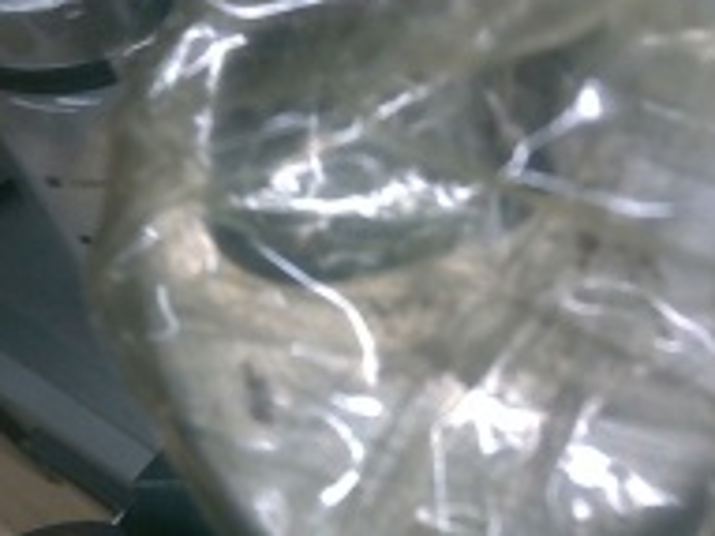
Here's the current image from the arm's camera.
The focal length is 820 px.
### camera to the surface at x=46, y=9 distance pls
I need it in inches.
The distance between the lens and the surface at x=46, y=9 is 6.5 in.

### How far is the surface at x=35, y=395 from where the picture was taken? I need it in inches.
The estimated depth of the surface at x=35, y=395 from the camera is 8.4 in.

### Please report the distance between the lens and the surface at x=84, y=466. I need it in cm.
The surface at x=84, y=466 sits 22.1 cm from the camera.

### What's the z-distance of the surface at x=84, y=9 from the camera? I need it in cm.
Along the camera's viewing axis, the surface at x=84, y=9 is 16.6 cm out.

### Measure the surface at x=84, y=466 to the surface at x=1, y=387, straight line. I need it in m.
In the real scene, the surface at x=84, y=466 and the surface at x=1, y=387 are separated by 0.028 m, point to point.

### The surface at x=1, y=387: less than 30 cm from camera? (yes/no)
Yes

